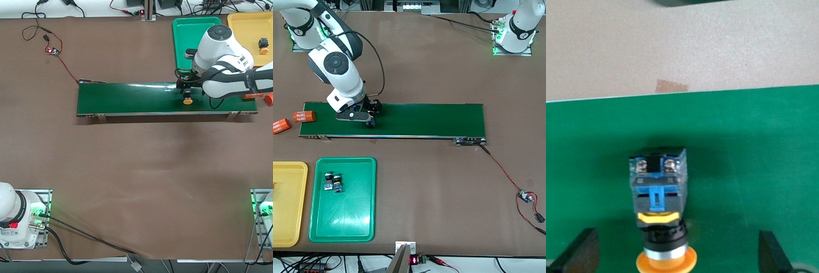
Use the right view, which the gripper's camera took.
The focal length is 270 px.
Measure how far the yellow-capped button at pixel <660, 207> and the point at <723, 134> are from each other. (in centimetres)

My estimate is 6.2 centimetres.

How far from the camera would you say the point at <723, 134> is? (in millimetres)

178 millimetres or so.

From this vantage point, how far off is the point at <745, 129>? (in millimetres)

I'd say 176 millimetres.

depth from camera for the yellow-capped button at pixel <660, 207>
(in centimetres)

Somewhere near 15.5 centimetres.

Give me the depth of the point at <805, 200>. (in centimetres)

It's roughly 17.7 centimetres from the lens.

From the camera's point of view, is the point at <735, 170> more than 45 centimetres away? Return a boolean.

False

